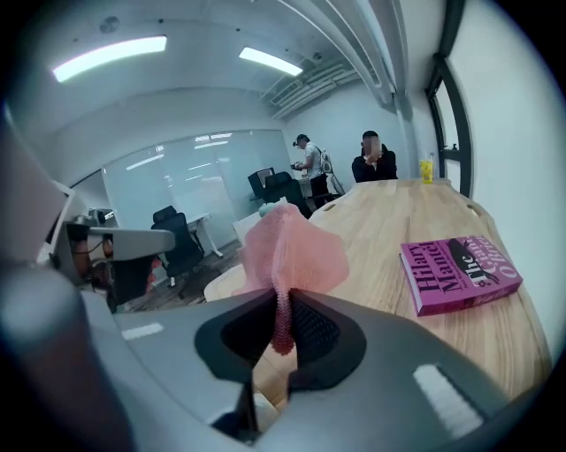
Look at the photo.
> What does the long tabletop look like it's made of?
Light-colored wood
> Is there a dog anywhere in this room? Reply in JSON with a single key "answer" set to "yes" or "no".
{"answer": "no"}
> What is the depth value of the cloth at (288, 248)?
0.3 feet
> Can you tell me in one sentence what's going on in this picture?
A gripper holds a pink cloth beside a long table with a purple book on it, in an office-like room with black chairs and two people in the background.
